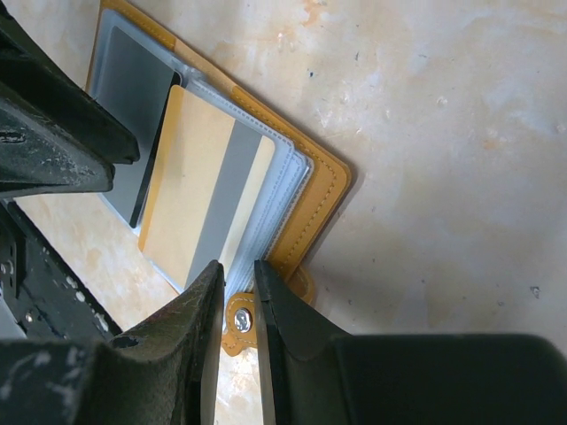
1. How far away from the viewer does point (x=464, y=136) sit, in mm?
Relative to the camera, point (x=464, y=136) sits at a depth of 106mm.
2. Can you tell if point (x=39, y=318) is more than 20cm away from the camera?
Yep.
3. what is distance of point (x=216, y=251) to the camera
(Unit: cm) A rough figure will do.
Seen from the camera, point (x=216, y=251) lies at a depth of 16cm.
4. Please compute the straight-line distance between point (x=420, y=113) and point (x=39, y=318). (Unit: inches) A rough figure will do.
The distance separating point (x=420, y=113) and point (x=39, y=318) is roughly 13in.
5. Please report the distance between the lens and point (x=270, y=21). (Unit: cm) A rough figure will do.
Point (x=270, y=21) lies at roughly 14cm from the camera.
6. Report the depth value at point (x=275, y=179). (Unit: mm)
Point (x=275, y=179) appears at a camera distance of 135mm.
